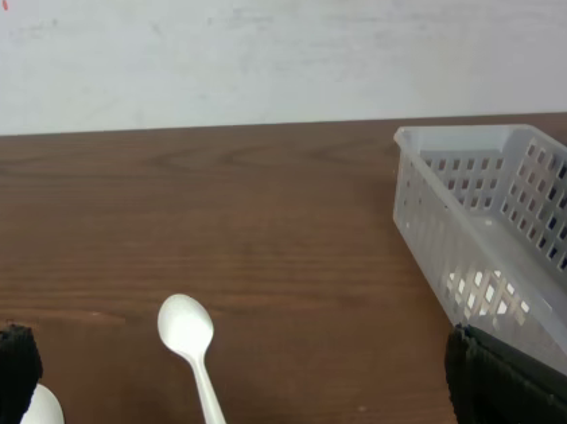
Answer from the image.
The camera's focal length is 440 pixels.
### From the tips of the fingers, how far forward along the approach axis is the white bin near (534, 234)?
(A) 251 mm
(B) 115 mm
(A) 251 mm

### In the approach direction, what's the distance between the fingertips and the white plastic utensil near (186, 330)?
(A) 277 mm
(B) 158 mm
(B) 158 mm

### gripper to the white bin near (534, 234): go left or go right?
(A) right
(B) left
(A) right

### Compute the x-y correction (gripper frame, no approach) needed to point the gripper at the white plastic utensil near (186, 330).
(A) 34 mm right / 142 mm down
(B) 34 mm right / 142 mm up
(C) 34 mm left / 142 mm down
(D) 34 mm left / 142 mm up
(C) 34 mm left / 142 mm down

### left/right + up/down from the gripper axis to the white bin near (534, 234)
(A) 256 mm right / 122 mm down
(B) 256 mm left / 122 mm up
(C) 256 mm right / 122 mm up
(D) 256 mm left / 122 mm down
(A) 256 mm right / 122 mm down

